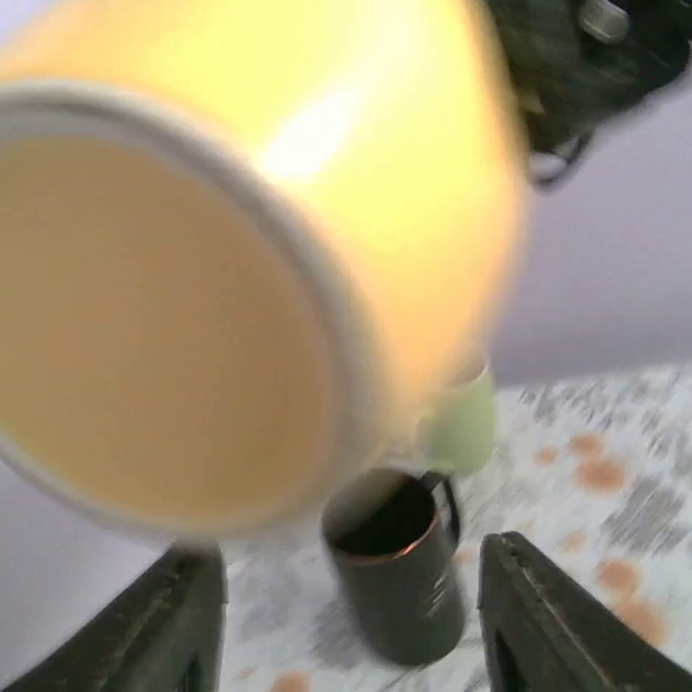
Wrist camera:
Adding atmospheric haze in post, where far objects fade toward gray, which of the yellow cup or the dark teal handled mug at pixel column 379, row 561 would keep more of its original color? the yellow cup
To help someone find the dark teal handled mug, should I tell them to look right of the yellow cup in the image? yes
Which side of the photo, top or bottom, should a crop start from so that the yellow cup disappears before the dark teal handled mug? top
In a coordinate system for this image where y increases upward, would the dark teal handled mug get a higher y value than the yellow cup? no
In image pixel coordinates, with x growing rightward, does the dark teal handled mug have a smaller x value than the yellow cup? no
